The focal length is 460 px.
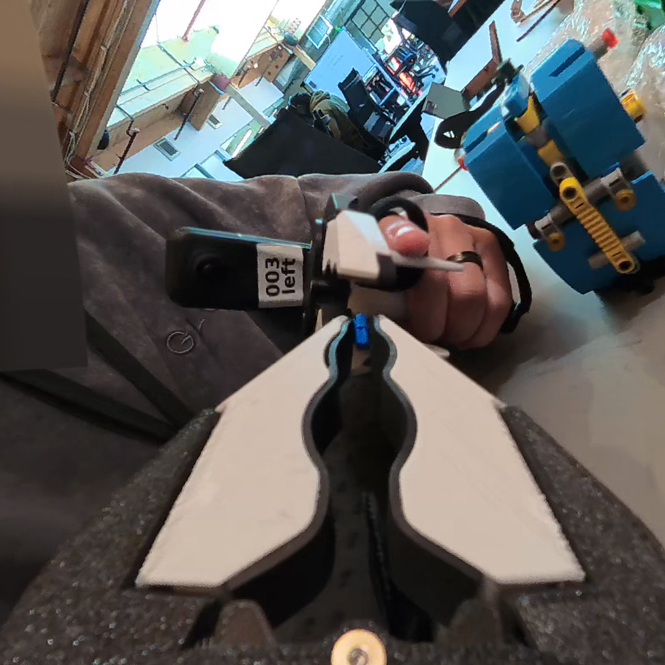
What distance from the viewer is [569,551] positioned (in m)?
0.062

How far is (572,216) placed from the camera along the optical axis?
0.691ft

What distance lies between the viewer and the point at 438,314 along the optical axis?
0.797ft

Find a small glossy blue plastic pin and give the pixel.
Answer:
(360, 331)

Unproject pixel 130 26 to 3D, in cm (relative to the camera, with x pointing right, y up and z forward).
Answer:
(-201.7, 306.7, 506.8)

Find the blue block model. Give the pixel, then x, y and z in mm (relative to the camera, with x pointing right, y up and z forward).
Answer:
[581,182], at (114, 67, 206)

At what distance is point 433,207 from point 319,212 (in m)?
0.150

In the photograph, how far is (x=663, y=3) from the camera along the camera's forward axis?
12.64 inches

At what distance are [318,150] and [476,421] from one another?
150.0 centimetres

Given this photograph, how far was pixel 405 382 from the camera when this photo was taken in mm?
102

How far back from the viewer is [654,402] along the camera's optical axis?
0.607 ft

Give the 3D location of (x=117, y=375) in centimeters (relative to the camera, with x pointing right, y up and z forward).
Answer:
(-15.1, -3.3, 33.5)

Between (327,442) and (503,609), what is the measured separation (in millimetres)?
57

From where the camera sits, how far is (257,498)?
0.245 feet

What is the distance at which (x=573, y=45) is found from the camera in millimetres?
195

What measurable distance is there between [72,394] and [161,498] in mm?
268
